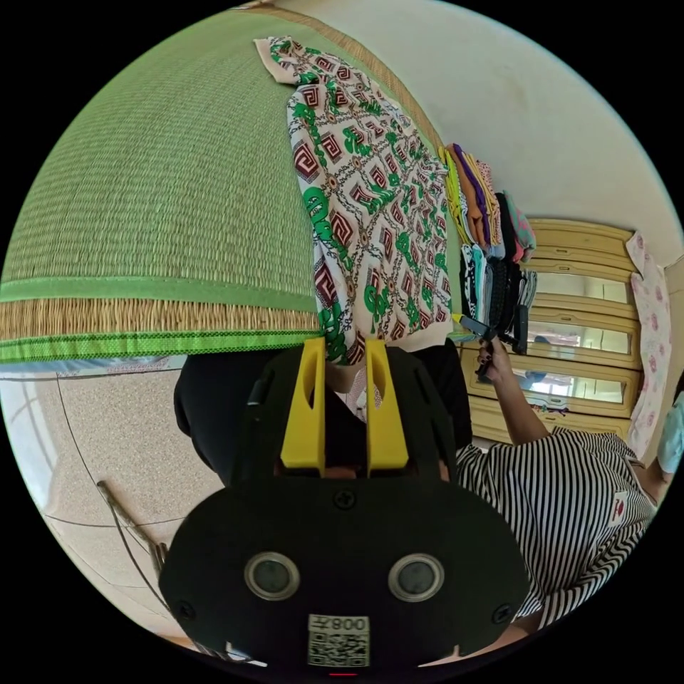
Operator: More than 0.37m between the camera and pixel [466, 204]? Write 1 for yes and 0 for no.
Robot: 1
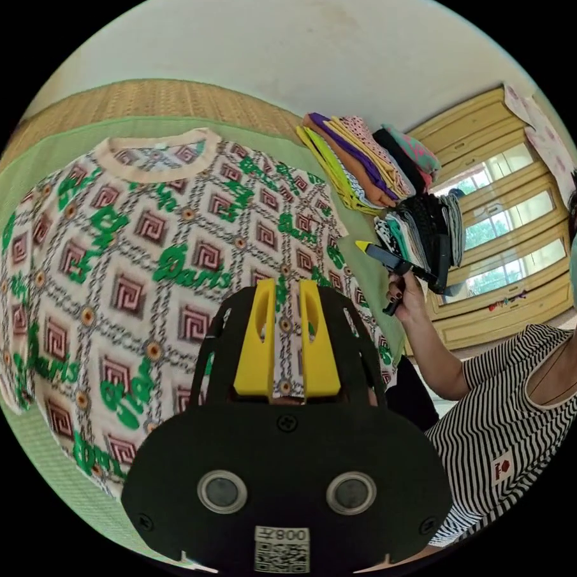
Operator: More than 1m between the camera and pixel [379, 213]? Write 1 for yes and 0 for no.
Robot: 0
